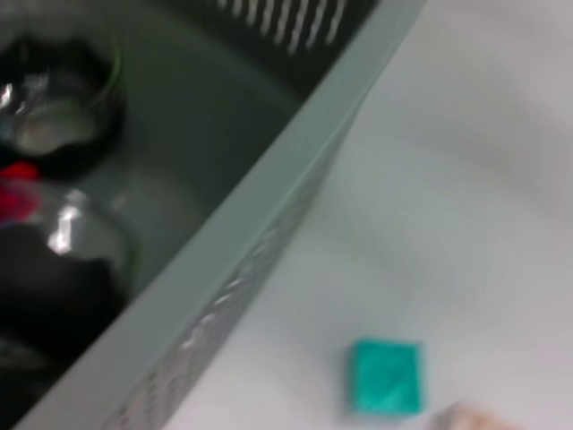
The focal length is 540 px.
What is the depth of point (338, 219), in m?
0.299
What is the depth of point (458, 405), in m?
0.262
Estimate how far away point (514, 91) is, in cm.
37.1
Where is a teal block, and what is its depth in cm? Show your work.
Pixel: (386, 375)
Edge pixels: (346, 377), (423, 380)
Apparent span = √((423 - 346)² + (380 - 377)²) = 77 px
Real span ≈ 3.5 cm
Depth = focal length · real span / apparent span = 540 · 3.5 / 77 = 24.5 cm
